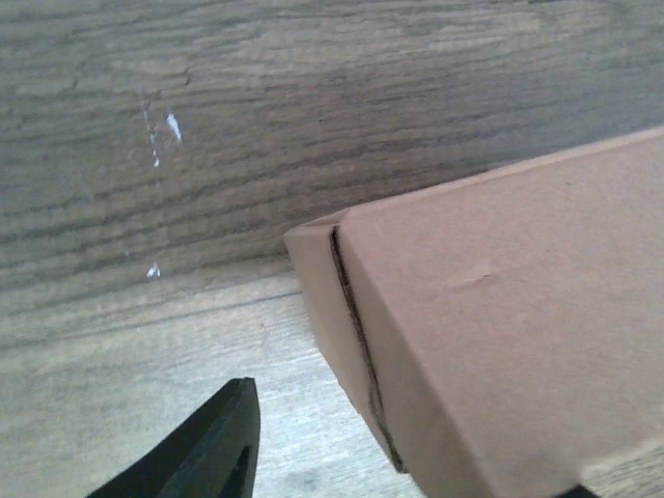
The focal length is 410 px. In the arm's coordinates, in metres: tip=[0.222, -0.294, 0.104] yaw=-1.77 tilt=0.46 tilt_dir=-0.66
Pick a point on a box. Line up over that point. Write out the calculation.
Box: pixel (485, 306)
Spot straight below the gripper: (294, 322)
Error right in the image ≈ 0.021 m
Error up in the image ≈ 0.025 m
Image right, in the arm's axes = (cos(yaw), sin(yaw)) = (cos(-1.77), sin(-1.77)) = (-0.198, -0.980)
Image up, in the arm's axes = (-sin(yaw), cos(yaw)) = (0.980, -0.198)
Move = error right * image right + error up * image up = 0.021 * (-0.198, -0.980) + 0.025 * (0.980, -0.198) = (0.020, -0.026) m
Goal = tip + move = (0.222, -0.294) + (0.020, -0.026) = (0.242, -0.320) m
Length of the move = sqrt(0.020^2 + (-0.026)^2) = 0.033 m
Lined up before moving (within 0.02 m)? 0.033 >= 0.02, so no
